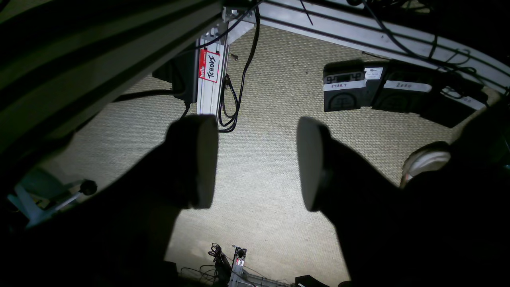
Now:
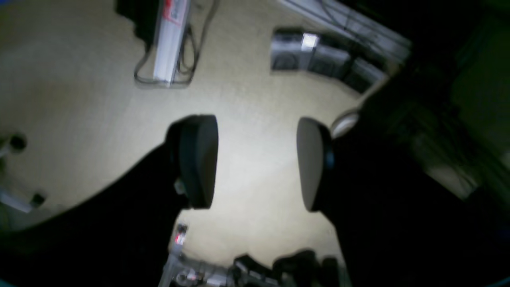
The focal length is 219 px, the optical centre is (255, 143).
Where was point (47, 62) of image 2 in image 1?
[102, 123]
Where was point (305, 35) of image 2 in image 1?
[366, 68]
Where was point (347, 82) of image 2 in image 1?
[428, 116]
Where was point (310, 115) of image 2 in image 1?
[376, 150]
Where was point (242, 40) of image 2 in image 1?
[286, 83]
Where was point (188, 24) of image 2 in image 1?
[226, 75]
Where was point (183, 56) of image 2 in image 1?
[224, 106]
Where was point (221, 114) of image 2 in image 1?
[269, 156]
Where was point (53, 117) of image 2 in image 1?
[116, 166]
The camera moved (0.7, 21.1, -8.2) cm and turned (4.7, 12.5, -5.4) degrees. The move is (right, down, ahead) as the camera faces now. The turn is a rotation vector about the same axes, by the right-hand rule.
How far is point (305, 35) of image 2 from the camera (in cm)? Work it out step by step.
In image 1: (366, 68)
Lens distortion: small
With the camera's turn undone = (366, 68) rotated by (-4.7, -12.5, 5.4) degrees = (314, 100)
Shift in y = 100 - 35 = 65 px
Pixels from centre = 100 - 143 = -43 px
Depth = (focal length * move down - pixels from centre * move ahead) / shift = (219 * 21.1 - (-43) * (-8.2)) / 65 = (4620.9 - 352.6) / 65 = 4268.3 / 65 = 65.7 cm
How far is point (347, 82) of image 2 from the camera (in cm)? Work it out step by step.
In image 1: (428, 116)
Lens distortion: small
With the camera's turn undone = (428, 116) rotated by (-4.7, -12.5, 5.4) degrees = (361, 149)
Shift in y = 149 - 82 = 67 px
Pixels from centre = 149 - 143 = 6 px
Depth = (focal length * move down - pixels from centre * move ahead) / shift = (219 * 21.1 - 6 * (-8.2)) / 67 = (4620.9 - (-49.2)) / 67 = 4670.1 / 67 = 69.7 cm
